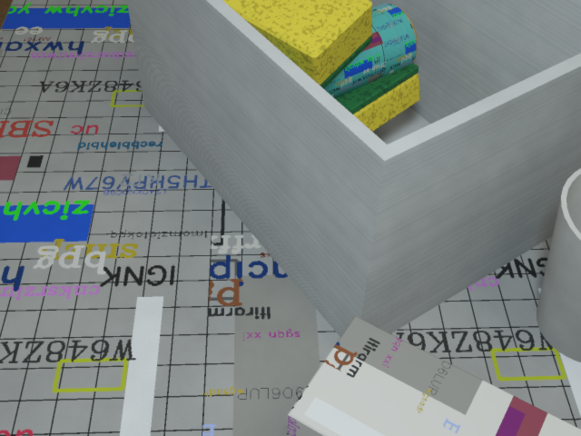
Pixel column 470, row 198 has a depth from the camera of 43 centimeters.
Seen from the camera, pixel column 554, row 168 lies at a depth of 47 centimeters.
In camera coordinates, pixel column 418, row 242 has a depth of 42 centimeters.
